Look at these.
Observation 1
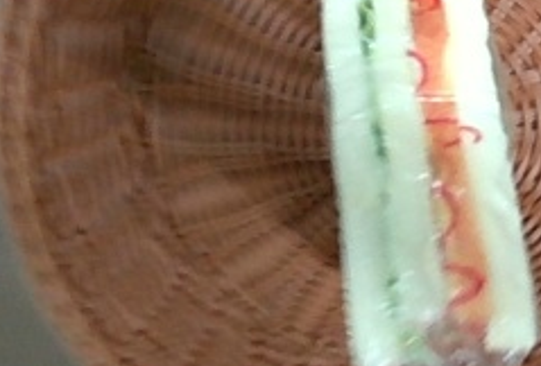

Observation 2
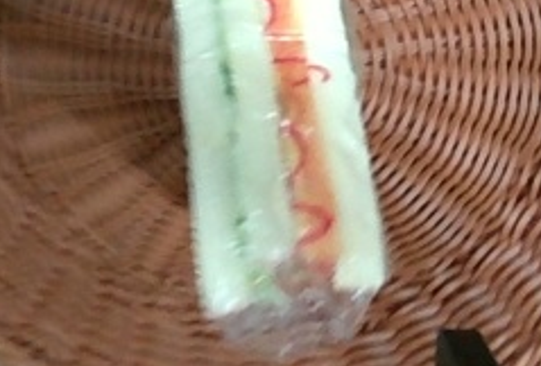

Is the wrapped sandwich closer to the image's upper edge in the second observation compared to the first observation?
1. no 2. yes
2

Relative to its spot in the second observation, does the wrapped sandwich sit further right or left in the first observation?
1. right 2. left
1

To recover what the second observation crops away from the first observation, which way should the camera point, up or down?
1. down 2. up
2

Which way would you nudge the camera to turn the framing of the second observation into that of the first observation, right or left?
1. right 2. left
2

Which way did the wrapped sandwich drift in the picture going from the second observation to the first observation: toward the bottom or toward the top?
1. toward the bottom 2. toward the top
1

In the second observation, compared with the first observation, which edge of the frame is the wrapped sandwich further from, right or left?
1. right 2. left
1

